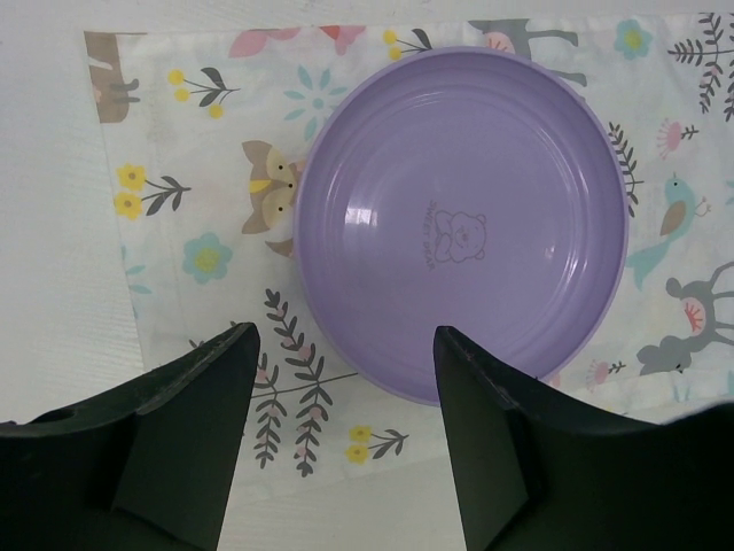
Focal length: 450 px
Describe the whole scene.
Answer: A round purple plate with a small bear drawing sits on a white cloth printed with animals, flowers and leafy sprigs. The cloth lies on a pale surface. Two dark gripper fingers reach in from the bottom of the view.
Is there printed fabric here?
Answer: Yes, there is.
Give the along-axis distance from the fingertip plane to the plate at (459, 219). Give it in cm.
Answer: I'd say 11.7 centimeters.
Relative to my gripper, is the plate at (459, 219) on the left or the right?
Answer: right
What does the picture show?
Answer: It shows a purple plate on a patterned cloth, with a dark gripper in front of it.
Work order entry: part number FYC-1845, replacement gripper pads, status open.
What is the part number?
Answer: FYC-1845
